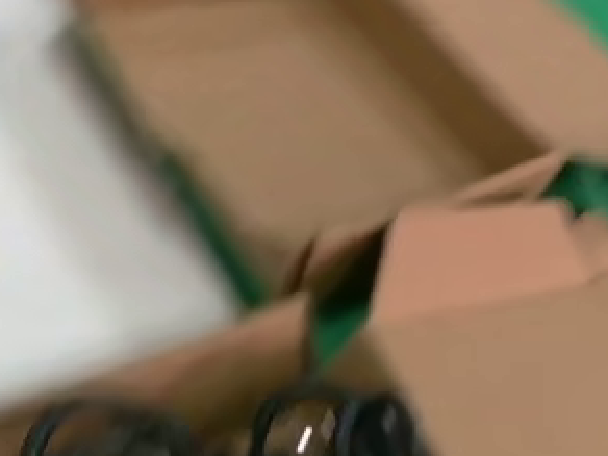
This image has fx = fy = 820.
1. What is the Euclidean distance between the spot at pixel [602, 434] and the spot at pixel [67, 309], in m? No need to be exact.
0.26 m
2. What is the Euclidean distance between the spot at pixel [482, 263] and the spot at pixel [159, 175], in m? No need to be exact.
0.17 m
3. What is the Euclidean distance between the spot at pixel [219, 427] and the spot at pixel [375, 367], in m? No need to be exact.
0.07 m
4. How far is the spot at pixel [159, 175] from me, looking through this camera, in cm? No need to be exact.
44 cm
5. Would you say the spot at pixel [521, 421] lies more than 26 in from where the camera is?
no
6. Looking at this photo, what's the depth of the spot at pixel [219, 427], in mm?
349 mm
